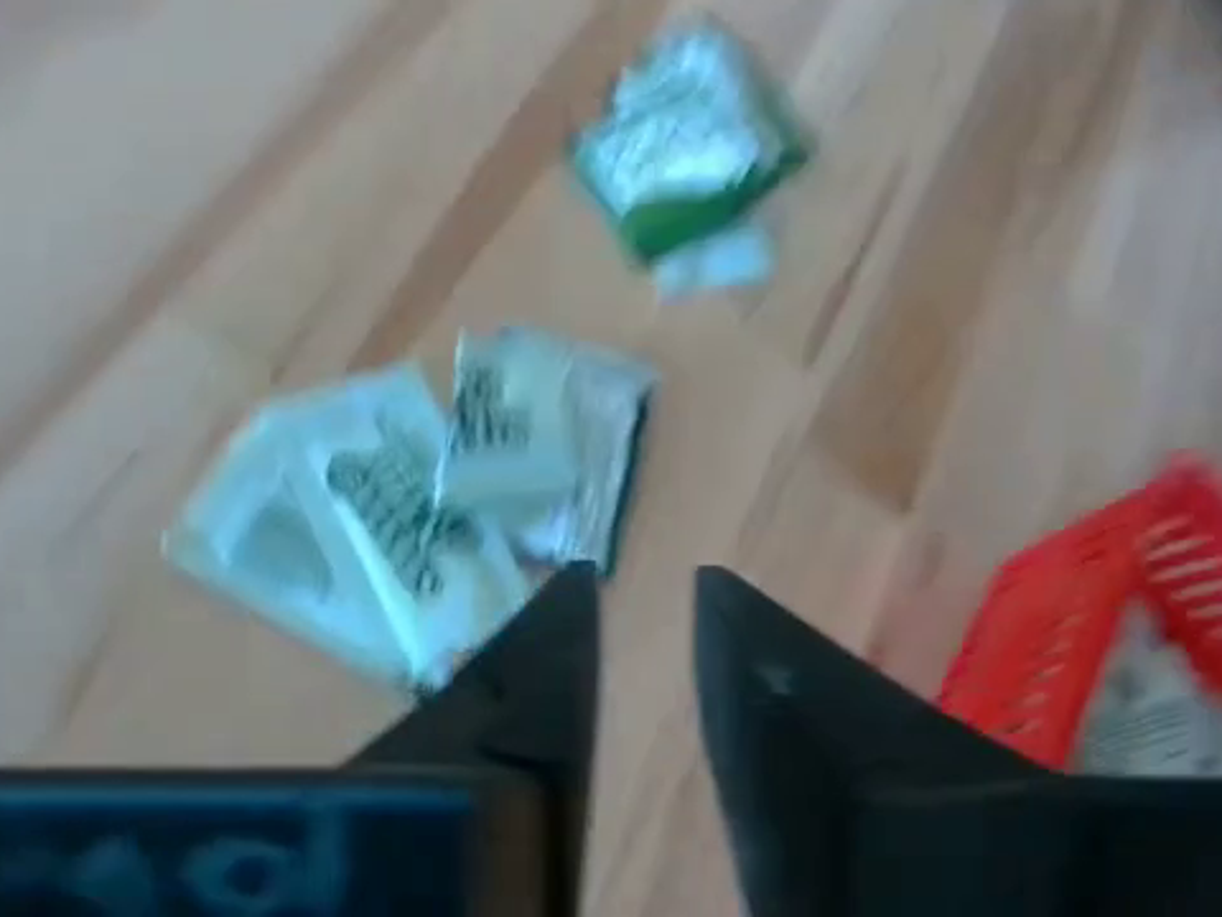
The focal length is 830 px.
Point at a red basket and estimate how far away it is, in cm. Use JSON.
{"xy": [1172, 548], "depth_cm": 20.4}
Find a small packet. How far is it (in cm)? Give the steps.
Location: (691, 149)
Edge pixels: (628, 70), (738, 220)
Size in pixels = sqrt((738 - 628)^2 + (220 - 70)^2) = 186 px
Actual size ≈ 5.3 cm
Distance from the camera = focal length * actual size / size in pixels = 830 * 5.3 / 186 = 23.7 cm
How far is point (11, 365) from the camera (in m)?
0.155
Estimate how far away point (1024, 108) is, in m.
0.307
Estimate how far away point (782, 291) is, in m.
0.234
